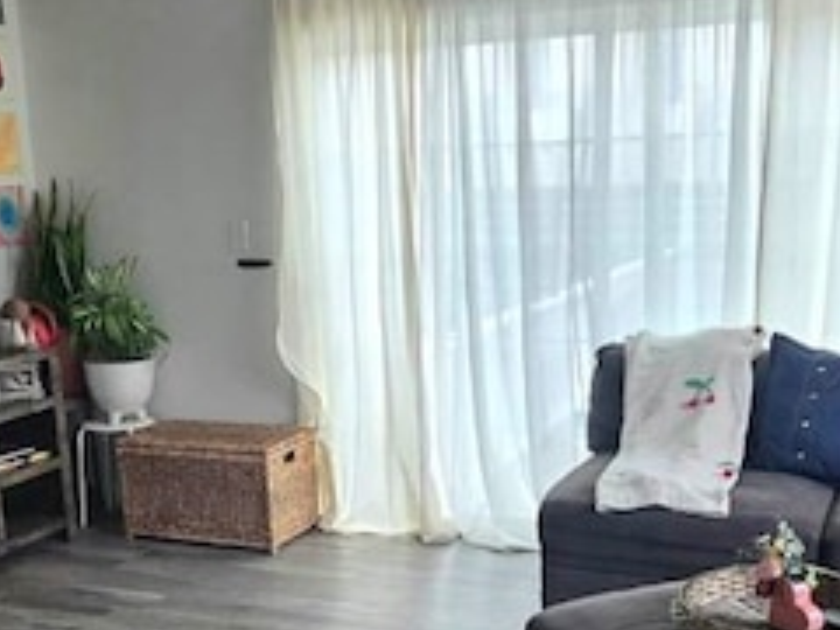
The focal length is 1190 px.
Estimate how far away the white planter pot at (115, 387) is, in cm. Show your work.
Edge pixels: (83, 377), (156, 377)
Real span ~ 29.7 cm
Span in pixels = 156 - 83 = 73 px
Depth = focal length * real span / span in pixels = 1190 * 29.7 / 73 = 484.2 cm
